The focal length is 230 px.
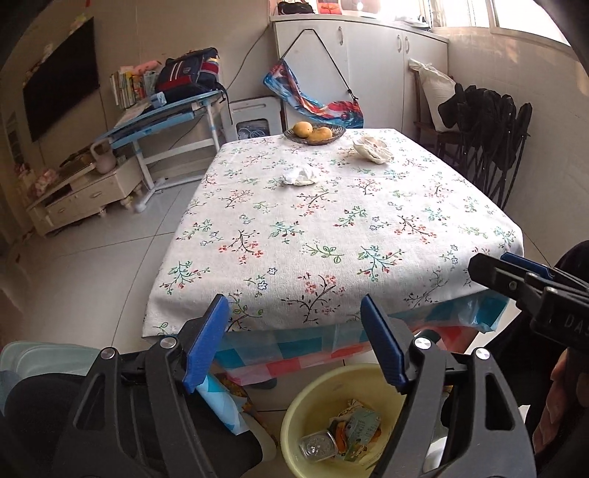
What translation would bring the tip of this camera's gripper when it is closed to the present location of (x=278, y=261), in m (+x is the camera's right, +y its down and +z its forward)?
(-0.015, -0.012, 0.094)

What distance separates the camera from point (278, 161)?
43.0 centimetres

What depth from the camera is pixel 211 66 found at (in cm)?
87.0

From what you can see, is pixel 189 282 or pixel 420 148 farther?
pixel 420 148

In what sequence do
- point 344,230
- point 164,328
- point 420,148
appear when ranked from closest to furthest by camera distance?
point 164,328, point 344,230, point 420,148

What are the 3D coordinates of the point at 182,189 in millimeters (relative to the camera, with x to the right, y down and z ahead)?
(-752, -335, 1394)

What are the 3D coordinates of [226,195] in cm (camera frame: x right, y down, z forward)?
(-10.5, -6.9, 34.5)

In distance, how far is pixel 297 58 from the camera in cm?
98.3

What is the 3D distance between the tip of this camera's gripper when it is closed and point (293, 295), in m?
0.069

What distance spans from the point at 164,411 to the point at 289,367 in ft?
1.183

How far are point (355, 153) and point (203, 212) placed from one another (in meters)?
0.322

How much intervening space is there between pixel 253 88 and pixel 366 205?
4.610 feet

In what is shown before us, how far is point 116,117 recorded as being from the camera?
116.3 centimetres

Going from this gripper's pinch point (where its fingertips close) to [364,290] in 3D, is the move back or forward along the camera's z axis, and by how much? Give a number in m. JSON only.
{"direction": "forward", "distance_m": 0.067}

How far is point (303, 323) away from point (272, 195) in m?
0.192

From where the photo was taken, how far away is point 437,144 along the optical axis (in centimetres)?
106.1

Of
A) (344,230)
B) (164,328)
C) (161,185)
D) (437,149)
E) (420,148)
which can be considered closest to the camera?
(164,328)

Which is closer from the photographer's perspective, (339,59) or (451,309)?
(451,309)

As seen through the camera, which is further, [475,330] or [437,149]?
[437,149]

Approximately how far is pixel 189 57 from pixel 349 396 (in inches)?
59.93

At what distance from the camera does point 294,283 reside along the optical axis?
20.1cm

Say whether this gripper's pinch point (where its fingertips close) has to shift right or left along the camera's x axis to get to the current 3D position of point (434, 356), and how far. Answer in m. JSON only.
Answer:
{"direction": "right", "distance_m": 0.050}

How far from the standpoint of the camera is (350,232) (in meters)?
0.251

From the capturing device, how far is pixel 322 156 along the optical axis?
436 mm

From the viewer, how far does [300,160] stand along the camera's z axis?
428 mm

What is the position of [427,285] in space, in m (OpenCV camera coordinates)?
(0.138, 0.048, 0.201)

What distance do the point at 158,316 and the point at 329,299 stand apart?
17.4cm
